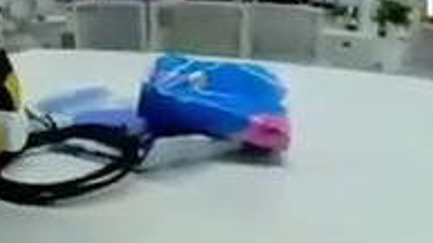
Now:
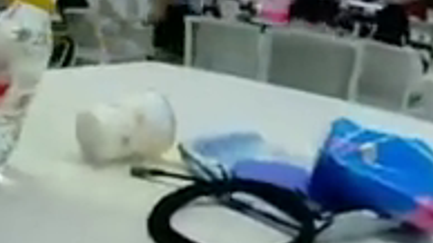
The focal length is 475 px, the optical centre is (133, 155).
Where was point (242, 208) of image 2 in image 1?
[75, 151]
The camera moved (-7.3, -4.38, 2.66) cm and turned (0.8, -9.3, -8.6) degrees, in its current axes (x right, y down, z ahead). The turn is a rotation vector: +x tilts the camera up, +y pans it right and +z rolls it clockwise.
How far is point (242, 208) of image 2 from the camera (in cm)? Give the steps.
In image 1: (75, 151)
Lens distortion: small
Without the rotation = (75, 151) rotated by (-0.8, 9.3, 8.6) degrees = (153, 155)
Disparity in x = 153 − 242 = -89 px
Pixels from centre = 153 − 133 = 20 px
Depth = (focal length × move right − pixels from centre × move ahead) / disparity = (475 × (-7.3) − 20 × 2.66) / (-89) = (-3467.5 − 53.2) / (-89) = -3520.7 / (-89) = 39.6 cm
